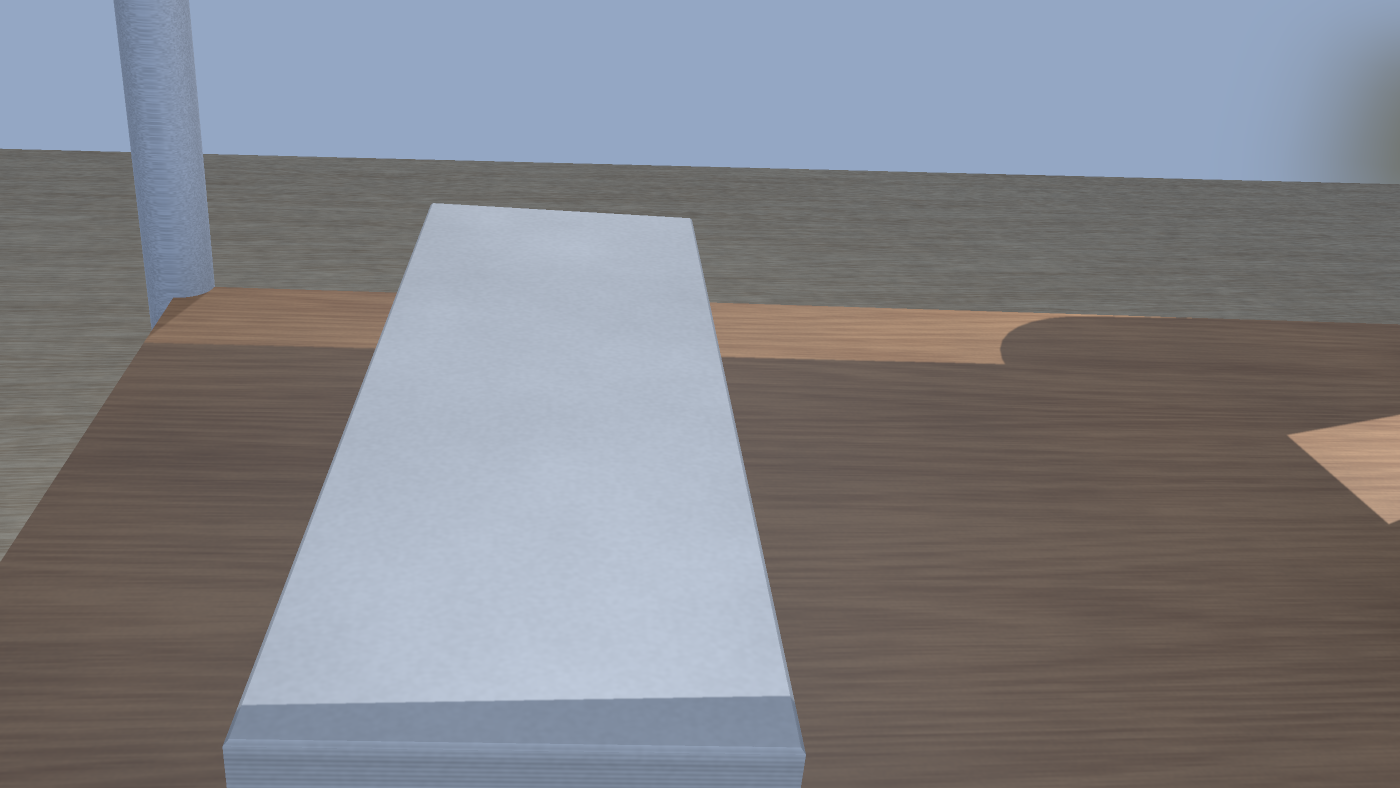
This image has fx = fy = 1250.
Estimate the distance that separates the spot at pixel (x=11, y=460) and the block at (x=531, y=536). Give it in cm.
275.7cm
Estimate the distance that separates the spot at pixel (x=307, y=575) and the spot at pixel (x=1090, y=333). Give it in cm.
24.9cm
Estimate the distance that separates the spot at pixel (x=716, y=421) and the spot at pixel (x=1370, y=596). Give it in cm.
13.8cm
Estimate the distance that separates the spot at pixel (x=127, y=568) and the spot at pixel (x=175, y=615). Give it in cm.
1.6cm
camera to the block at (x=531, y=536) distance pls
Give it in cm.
12.7cm
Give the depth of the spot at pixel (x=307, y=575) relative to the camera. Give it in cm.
11.7cm
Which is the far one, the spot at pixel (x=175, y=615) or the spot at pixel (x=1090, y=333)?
the spot at pixel (x=1090, y=333)
